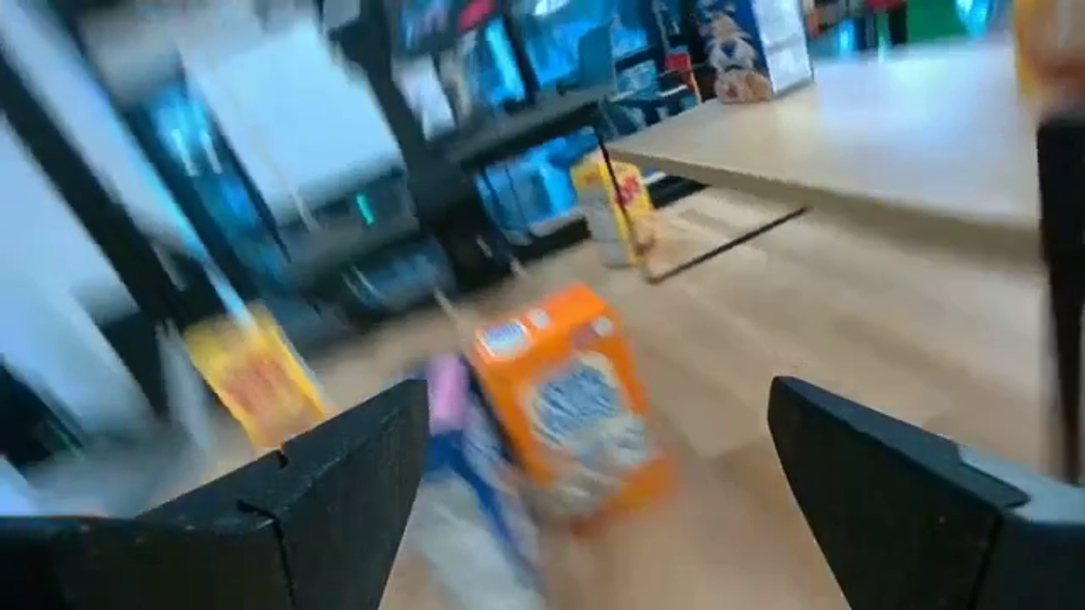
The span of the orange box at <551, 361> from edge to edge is 2.9in.
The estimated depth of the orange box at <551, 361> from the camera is 10.8in.
